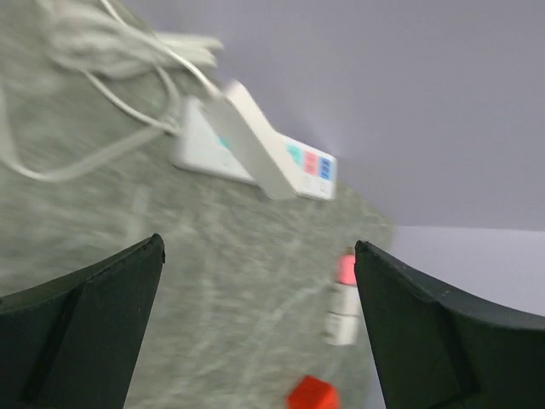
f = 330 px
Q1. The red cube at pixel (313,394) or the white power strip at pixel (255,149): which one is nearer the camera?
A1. white power strip

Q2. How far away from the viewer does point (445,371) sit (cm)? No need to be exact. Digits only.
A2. 7

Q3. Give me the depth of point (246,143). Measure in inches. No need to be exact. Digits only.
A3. 15

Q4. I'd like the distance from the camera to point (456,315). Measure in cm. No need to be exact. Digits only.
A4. 7

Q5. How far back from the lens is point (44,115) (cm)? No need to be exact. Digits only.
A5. 29

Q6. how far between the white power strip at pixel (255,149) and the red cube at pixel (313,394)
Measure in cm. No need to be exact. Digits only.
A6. 40

